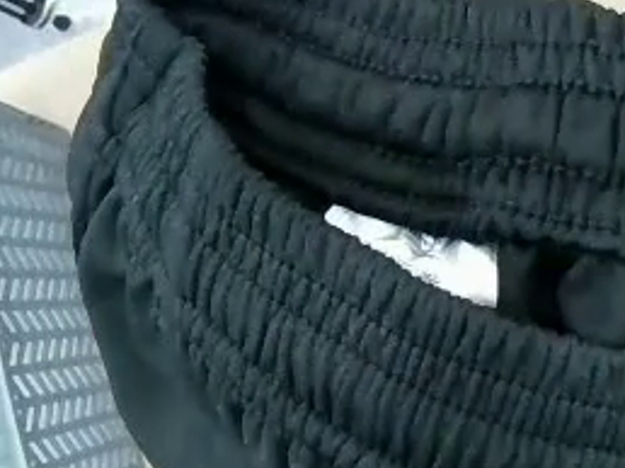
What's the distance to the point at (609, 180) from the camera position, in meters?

About 0.106 m.

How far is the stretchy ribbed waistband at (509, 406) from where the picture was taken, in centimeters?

About 10.1 cm.

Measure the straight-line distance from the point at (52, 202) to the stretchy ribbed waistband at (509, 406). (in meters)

About 0.455 m.

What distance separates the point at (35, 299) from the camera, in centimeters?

About 47.2 cm.

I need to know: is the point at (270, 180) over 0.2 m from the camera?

No.

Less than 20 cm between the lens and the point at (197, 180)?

Yes.

